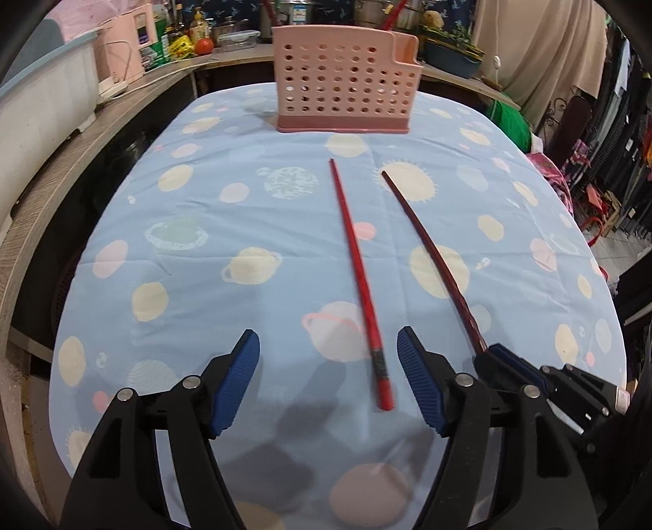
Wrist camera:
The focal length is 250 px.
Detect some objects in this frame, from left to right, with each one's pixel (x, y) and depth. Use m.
- pink plastic basket: [348, 79], 0.238 m
- red chopstick: [385, 396], 0.134 m
- green bag: [507, 118], 0.714 m

